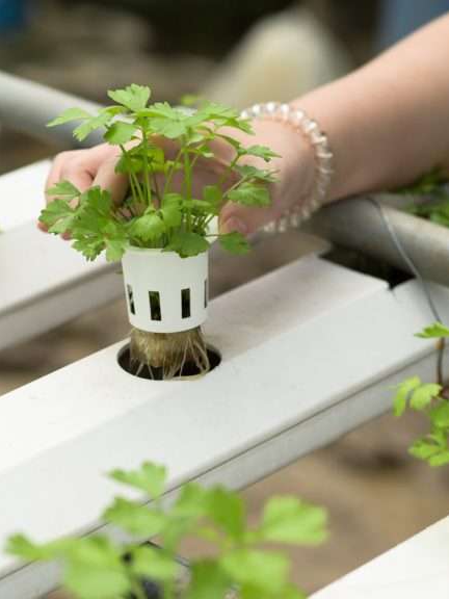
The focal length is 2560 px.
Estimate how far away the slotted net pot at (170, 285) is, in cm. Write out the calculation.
Edges: (123, 289), (208, 289)
True size ≈ 4.5 cm
Size in the image = 208 - 123 = 85 px
Depth = focal length × true size / size in the image = 2560 × 4.5 / 85 = 135.5 cm
